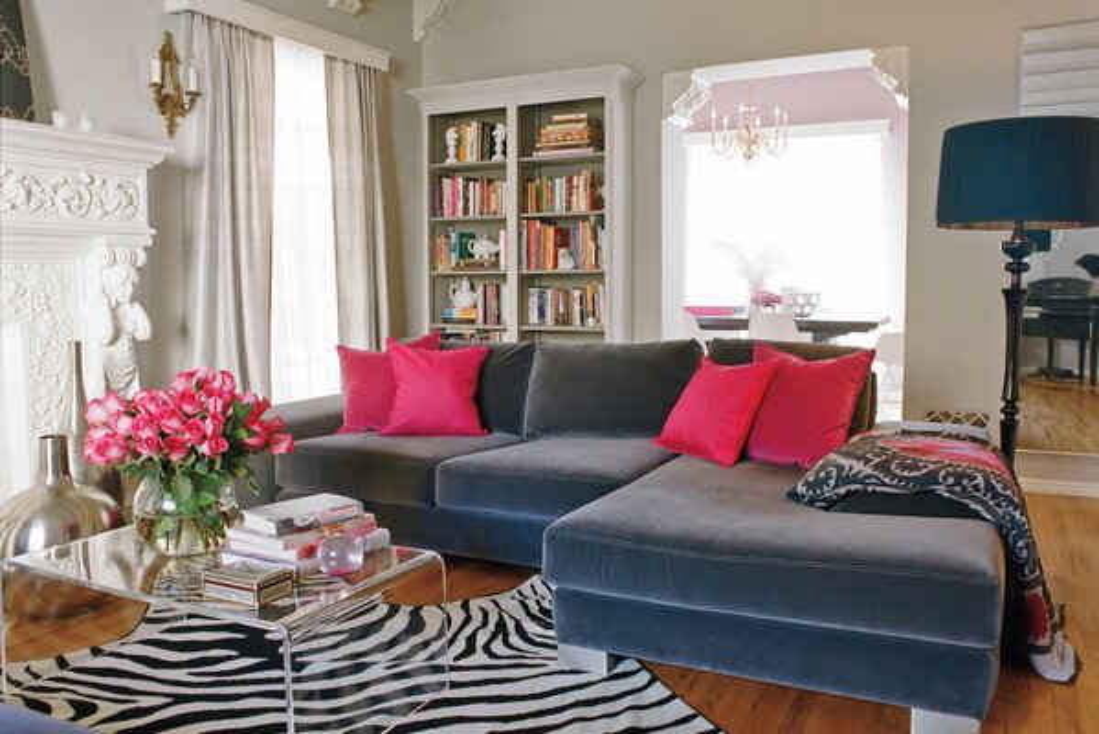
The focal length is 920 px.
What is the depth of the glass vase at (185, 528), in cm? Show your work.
Edge pixels: (133, 516), (239, 516)
Physical size: about 26.0 cm
Apparent size = 239 - 133 = 106 px
Depth = focal length * physical size / apparent size = 920 * 26.0 / 106 = 225.7 cm
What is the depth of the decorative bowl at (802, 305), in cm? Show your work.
Edge pixels: (783, 296), (821, 296)
Physical size: about 29.3 cm
Apparent size = 821 - 783 = 38 px
Depth = focal length * physical size / apparent size = 920 * 29.3 / 38 = 709.4 cm
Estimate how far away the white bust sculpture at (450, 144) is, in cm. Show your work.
Edge pixels: (451, 126), (451, 163)
Physical size: about 23.7 cm
Apparent size = 163 - 126 = 37 px
Depth = focal length * physical size / apparent size = 920 * 23.7 / 37 = 589.3 cm
